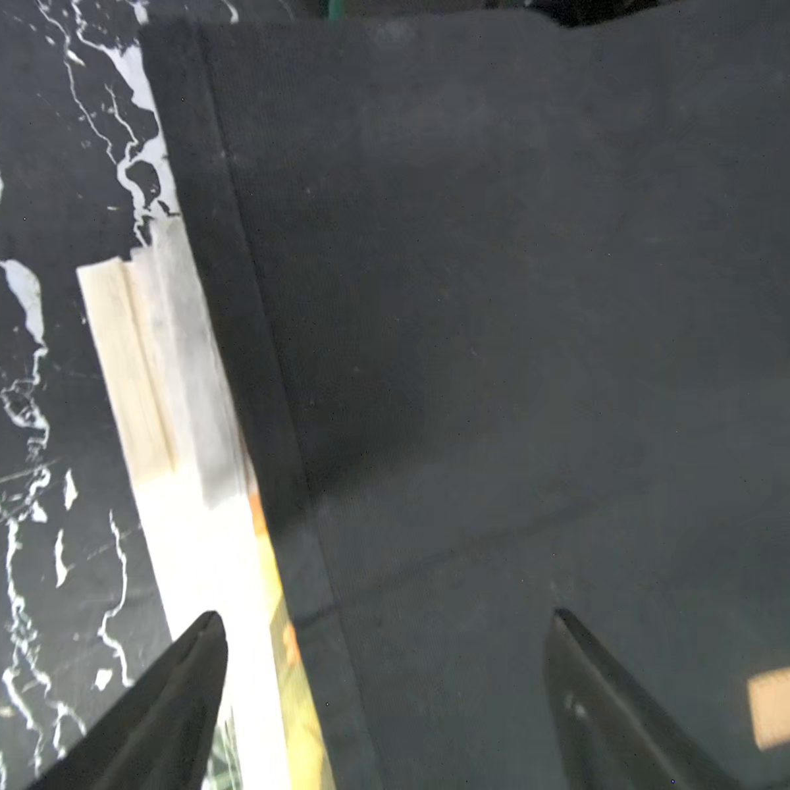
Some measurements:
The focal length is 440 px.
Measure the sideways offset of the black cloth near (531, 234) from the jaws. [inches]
That's 1.8 inches right.

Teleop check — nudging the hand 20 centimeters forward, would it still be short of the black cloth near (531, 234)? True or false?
False.

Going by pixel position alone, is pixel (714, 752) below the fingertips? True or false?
True.

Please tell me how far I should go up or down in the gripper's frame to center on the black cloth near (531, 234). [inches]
Move 2.5 inches up.

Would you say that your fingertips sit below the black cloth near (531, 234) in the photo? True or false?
True.

